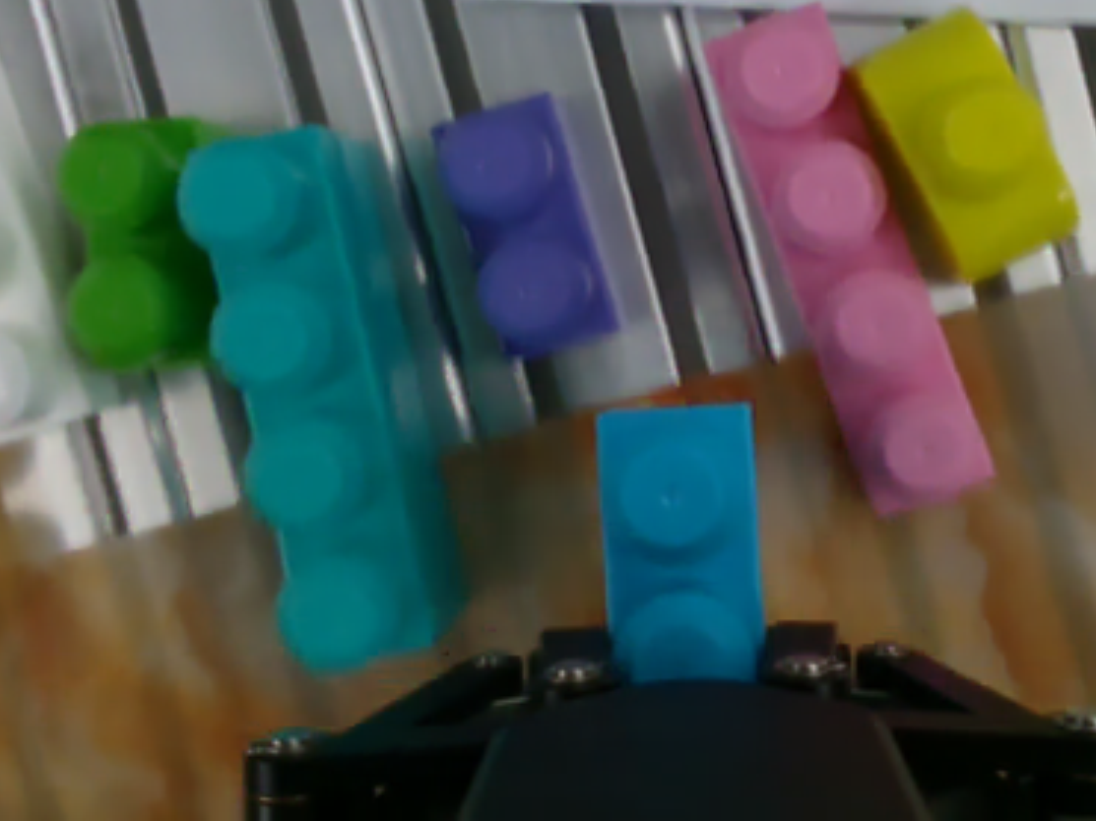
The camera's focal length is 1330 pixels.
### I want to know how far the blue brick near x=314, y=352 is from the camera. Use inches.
11.7 in

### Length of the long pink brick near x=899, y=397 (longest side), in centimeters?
11.8 cm

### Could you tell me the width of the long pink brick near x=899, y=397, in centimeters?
2.8 cm

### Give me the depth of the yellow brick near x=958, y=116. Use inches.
11.4 in

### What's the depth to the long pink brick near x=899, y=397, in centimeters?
31.3 cm

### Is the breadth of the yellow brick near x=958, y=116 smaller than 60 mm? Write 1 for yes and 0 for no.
1

